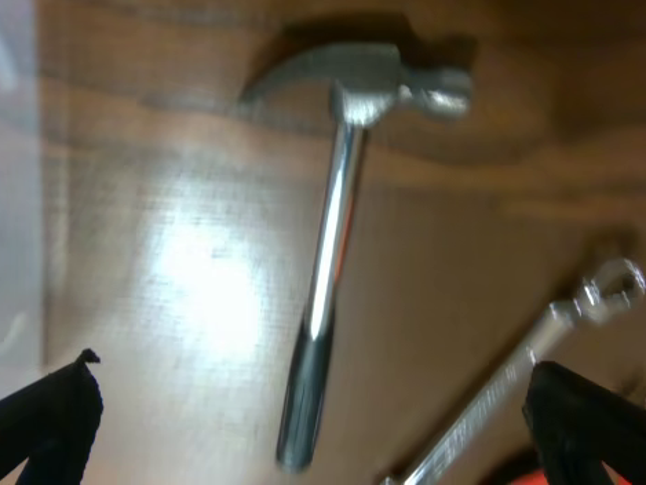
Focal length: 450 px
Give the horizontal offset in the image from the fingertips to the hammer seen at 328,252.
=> 0.7 cm right.
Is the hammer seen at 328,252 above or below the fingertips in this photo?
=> Above.
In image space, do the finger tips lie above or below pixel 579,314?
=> Below.
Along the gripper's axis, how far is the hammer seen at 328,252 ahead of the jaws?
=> 7.5 cm.
